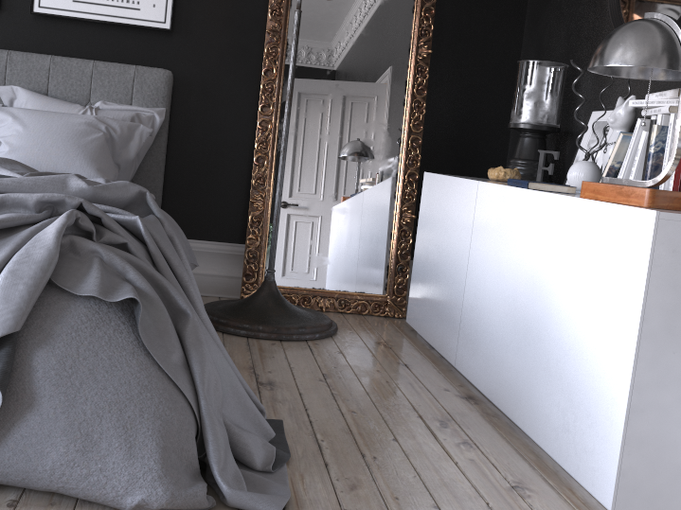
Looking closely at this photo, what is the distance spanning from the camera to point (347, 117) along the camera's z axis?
4.91 meters

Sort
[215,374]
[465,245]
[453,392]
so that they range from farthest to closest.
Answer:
[465,245] → [453,392] → [215,374]

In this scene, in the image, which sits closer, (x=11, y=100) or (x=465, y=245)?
(x=465, y=245)

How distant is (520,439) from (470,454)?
30 cm

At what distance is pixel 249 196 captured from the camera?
5001 mm

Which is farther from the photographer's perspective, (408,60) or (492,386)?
(408,60)

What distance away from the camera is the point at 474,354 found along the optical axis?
3553mm

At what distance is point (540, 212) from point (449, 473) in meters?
0.99

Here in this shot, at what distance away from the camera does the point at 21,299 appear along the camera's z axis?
2116 millimetres

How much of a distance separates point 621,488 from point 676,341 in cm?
43

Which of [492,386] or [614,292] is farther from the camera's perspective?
[492,386]

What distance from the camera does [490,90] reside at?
514cm

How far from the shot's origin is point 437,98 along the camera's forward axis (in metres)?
5.10

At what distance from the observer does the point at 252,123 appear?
4943 millimetres

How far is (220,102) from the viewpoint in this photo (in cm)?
490

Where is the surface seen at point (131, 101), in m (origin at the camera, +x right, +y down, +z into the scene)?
(-1.17, -0.86, 4.65)

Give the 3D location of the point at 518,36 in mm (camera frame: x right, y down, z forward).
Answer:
(1085, -1335, 5125)

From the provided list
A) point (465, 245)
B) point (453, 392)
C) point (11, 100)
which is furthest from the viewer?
point (11, 100)

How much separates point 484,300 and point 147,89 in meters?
2.33

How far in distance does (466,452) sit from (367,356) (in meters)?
1.21

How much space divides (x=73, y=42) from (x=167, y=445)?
328cm

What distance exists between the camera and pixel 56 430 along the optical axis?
2068 millimetres

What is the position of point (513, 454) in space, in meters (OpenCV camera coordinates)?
(0.58, 0.67, 2.87)
